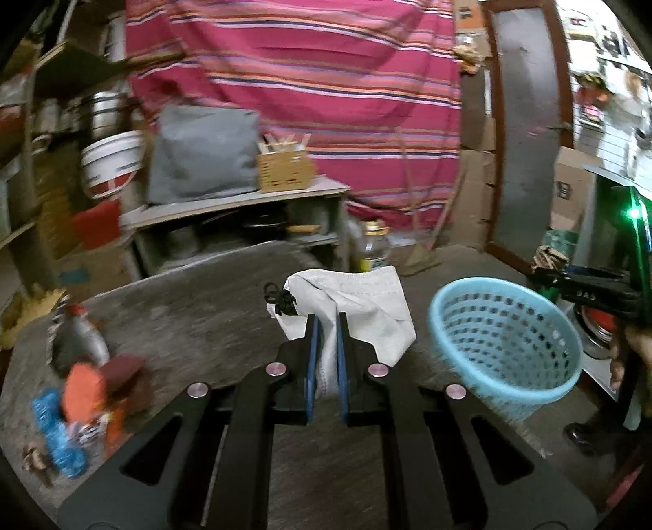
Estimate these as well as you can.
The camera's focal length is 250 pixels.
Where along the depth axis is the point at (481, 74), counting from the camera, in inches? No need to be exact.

43 inches

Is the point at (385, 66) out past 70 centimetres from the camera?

Yes

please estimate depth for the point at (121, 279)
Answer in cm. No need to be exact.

57 centimetres

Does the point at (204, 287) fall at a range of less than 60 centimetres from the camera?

Yes

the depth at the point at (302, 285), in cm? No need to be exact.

14 centimetres

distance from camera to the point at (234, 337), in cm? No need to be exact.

29 centimetres

